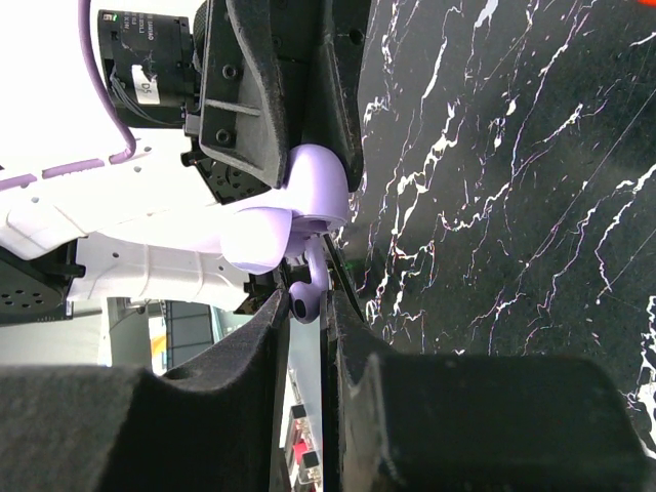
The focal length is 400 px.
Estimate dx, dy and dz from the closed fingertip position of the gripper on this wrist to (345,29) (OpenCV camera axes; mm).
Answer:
(16, -117, 33)

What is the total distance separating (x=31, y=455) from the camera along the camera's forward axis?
0.03 metres

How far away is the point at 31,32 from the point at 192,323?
242.2cm

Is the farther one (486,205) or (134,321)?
(134,321)

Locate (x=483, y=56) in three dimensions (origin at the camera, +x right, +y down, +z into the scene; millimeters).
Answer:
(101, -126, 262)

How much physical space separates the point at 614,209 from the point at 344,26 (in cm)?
15.2

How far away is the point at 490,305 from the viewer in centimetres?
27.9

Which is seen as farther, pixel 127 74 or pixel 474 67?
pixel 474 67

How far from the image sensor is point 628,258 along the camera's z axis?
0.605 feet

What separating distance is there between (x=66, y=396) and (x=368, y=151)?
1.436ft

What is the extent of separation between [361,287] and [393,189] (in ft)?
0.50

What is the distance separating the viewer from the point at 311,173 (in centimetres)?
13.8

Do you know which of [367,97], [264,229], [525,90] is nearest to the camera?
[264,229]

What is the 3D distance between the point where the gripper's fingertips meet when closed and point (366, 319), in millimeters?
362

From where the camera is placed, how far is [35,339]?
2.81m

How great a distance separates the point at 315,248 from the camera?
0.510 feet

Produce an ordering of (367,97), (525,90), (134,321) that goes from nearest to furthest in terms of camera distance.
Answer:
1. (525,90)
2. (367,97)
3. (134,321)

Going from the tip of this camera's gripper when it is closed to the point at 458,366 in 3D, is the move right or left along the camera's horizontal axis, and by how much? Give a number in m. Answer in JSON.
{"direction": "right", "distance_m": 0.019}

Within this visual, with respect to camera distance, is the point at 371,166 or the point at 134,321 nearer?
the point at 371,166

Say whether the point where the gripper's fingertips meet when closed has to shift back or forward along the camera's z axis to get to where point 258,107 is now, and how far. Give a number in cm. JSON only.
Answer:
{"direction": "forward", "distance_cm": 2.2}

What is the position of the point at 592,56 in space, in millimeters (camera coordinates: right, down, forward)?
(127, -93, 192)

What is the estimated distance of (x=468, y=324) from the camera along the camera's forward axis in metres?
0.30

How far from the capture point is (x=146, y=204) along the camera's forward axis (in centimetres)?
33.4

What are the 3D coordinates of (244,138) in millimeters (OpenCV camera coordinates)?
(-39, -52, 188)

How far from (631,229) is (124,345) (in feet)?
3.58

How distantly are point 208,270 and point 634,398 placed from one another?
1.351 ft

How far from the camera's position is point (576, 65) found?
0.20 metres
